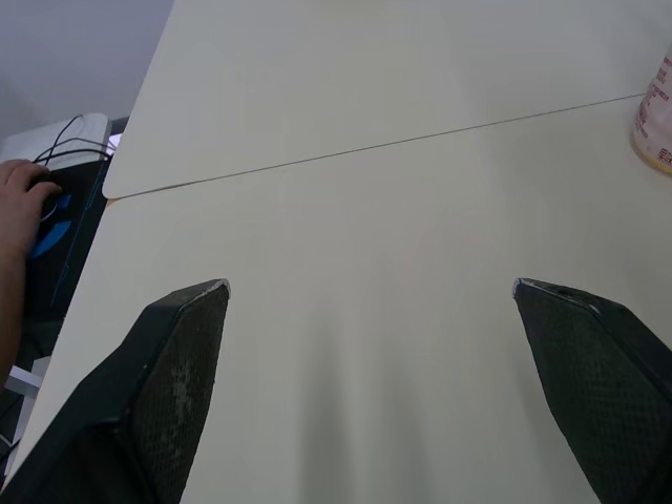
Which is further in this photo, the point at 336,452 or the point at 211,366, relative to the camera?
the point at 336,452

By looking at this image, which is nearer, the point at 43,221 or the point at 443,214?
the point at 443,214

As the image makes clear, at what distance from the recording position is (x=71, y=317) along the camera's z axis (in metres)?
0.21

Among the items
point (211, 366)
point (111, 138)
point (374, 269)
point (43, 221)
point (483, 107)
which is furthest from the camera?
point (111, 138)

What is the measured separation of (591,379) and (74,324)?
0.748ft

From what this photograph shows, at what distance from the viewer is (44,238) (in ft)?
1.68

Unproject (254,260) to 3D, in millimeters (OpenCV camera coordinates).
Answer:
(-42, 4, 209)

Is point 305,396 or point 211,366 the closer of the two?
point 211,366

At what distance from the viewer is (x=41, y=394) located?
191 mm

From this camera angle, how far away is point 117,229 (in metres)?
0.25

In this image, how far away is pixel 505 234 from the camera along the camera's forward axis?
189 millimetres

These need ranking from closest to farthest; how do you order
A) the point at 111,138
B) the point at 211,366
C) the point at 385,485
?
the point at 211,366, the point at 385,485, the point at 111,138

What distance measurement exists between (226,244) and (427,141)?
127mm

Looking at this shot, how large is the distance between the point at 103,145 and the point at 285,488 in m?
0.65

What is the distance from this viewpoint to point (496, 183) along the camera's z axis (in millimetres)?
210

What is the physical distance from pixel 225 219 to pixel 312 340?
0.311 ft

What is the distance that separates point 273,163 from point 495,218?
13.3 centimetres

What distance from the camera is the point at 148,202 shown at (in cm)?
25.6

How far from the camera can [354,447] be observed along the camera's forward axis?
14.7cm

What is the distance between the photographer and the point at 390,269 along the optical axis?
190 millimetres

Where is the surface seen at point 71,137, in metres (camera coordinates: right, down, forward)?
(-0.432, -0.188, 0.667)

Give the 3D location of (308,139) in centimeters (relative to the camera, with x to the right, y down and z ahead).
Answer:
(-1.8, -7.1, 26.0)

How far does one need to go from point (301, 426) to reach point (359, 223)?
101 millimetres
